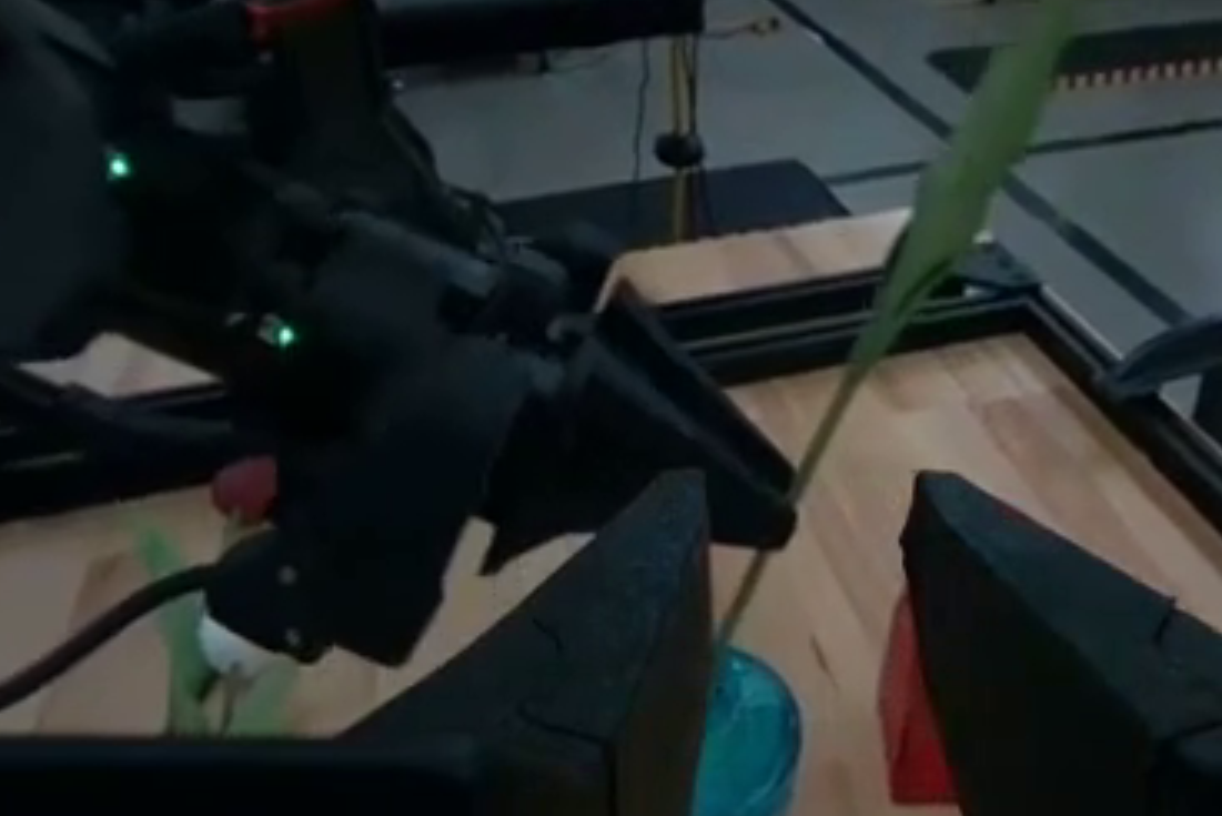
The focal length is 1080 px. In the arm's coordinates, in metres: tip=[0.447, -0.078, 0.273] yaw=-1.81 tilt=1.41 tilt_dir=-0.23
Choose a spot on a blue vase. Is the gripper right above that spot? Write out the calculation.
Blue vase: at (754, 721)
Going straight down, the gripper lands: below the picture
Offset right in the picture ≈ -0.011 m
Offset up in the picture ≈ 0.139 m
Picture right, in the arm's axes = (cos(yaw), sin(yaw)) = (cos(-1.81), sin(-1.81)) = (-0.237, -0.972)
Picture up, in the arm's axes = (-sin(yaw), cos(yaw)) = (0.972, -0.237)
Move = offset right × picture right + offset up × picture up = -0.011 × (-0.237, -0.972) + 0.139 × (0.972, -0.237) = (0.138, -0.022) m
Goal = tip + move = (0.447, -0.078) + (0.138, -0.022) = (0.585, -0.100) m
Distance to move = √(0.138² + (-0.022)²) = 0.140 m
Lined up (within 0.02 m)? 0.140 ≥ 0.02, so no
